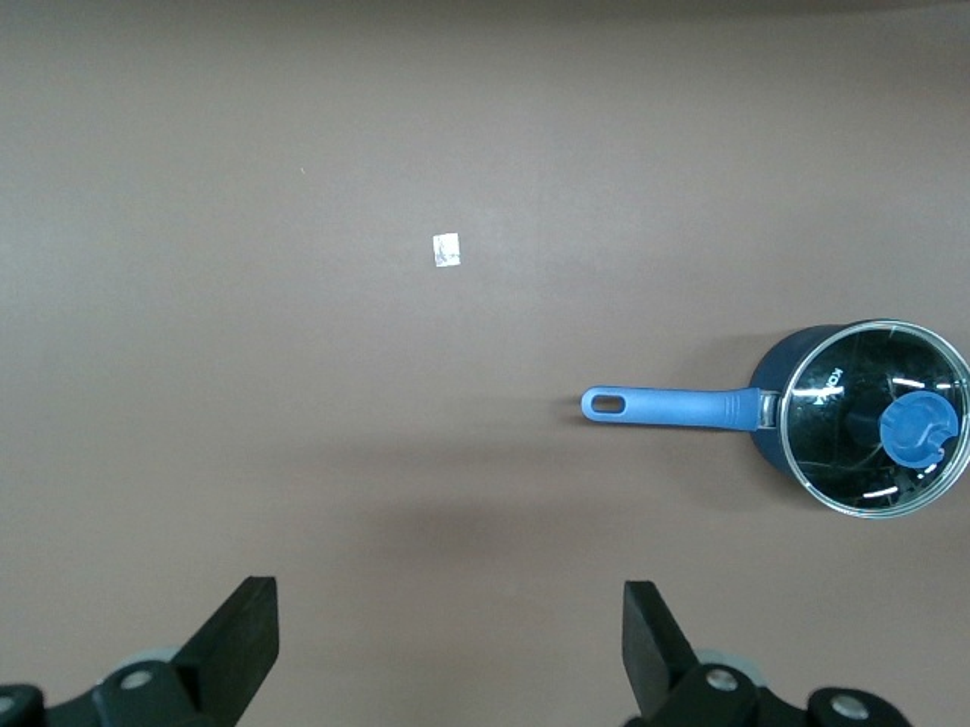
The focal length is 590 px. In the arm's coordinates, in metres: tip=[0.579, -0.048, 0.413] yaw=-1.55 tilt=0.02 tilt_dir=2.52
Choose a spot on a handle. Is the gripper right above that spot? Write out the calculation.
Handle: at (614, 405)
Going straight down, the gripper lands at: (486, 386)
Gap right in the picture ≈ 0.113 m
Gap up in the picture ≈ -0.007 m
Picture right, in the arm's axes = (cos(yaw), sin(yaw)) = (cos(-1.55), sin(-1.55)) = (0.021, -1.000)
Picture up, in the arm's axes = (-sin(yaw), cos(yaw)) = (1.000, 0.021)
Move = gap right × picture right + gap up × picture up = 0.113 × (0.021, -1.000) + (-0.007) × (1.000, 0.021) = (-0.005, -0.113) m
New position = tip + move = (0.579, -0.048) + (-0.005, -0.113) = (0.574, -0.161) m
Length of the move = √((-0.005)² + (-0.113)²) = 0.113 m
Lined up (within 0.02 m)? 0.113 ≥ 0.02, so no
